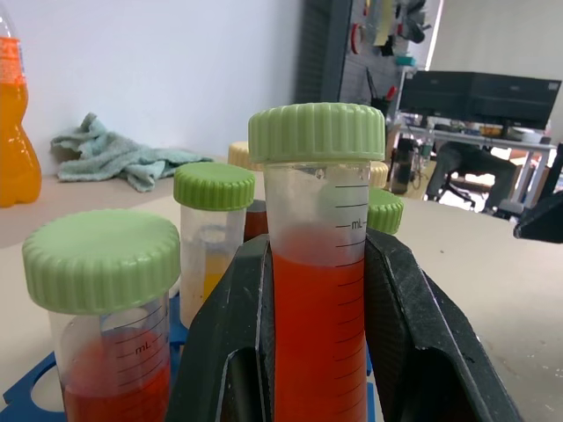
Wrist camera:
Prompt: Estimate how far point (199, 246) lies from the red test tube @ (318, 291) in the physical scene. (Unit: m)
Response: ~0.086 m

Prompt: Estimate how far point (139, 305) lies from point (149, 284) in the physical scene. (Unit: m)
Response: ~0.006 m

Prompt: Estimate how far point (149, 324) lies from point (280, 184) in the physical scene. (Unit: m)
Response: ~0.048 m

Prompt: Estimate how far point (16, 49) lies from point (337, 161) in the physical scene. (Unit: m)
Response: ~0.440 m

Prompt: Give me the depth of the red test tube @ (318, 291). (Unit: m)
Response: ~0.082 m

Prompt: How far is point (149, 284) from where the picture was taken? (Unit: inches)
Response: ~3.2 in

